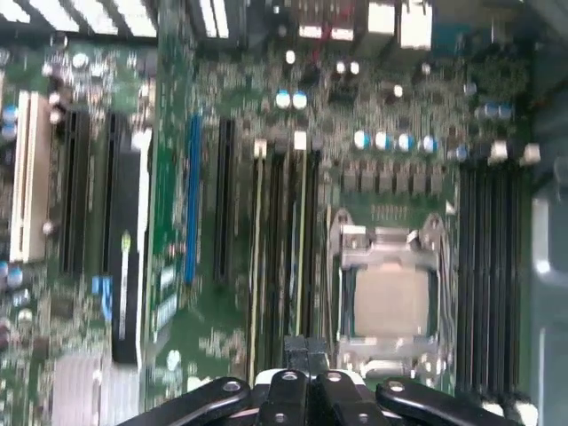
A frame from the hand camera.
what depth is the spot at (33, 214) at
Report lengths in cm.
Maybe 18.0 cm.
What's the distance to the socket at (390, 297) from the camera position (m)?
Roughly 0.200 m.
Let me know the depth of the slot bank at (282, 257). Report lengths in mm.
The slot bank at (282, 257) sits about 199 mm away.
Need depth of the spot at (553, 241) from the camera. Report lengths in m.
0.205 m, roughly.
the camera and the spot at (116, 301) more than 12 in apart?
no
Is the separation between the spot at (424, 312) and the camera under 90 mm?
no
